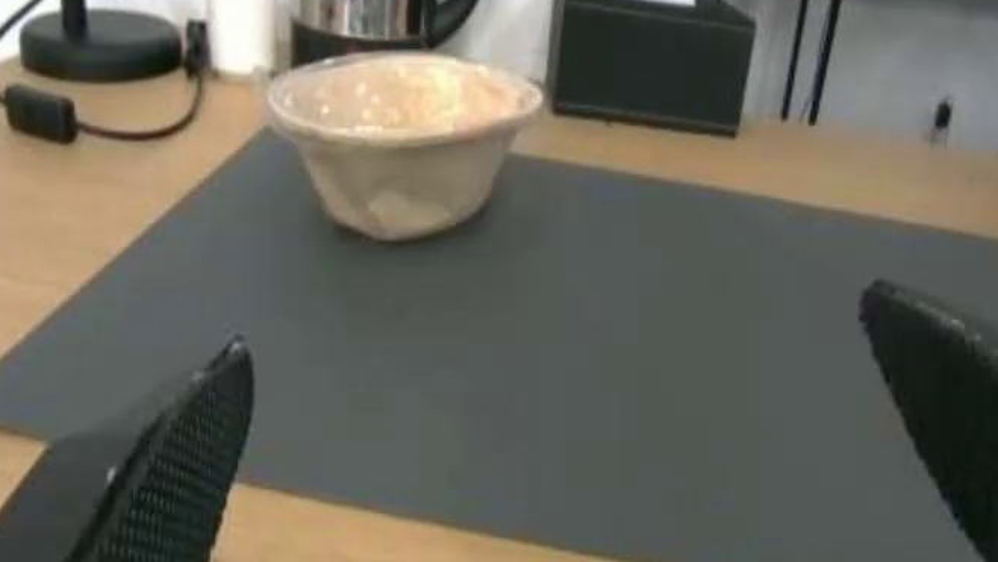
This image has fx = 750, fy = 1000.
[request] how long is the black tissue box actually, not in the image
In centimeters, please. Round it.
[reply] 21 centimeters
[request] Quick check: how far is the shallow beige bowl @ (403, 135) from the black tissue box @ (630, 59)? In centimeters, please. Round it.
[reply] 40 centimeters
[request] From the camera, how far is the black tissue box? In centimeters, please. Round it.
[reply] 76 centimeters
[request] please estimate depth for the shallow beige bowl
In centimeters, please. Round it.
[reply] 42 centimeters
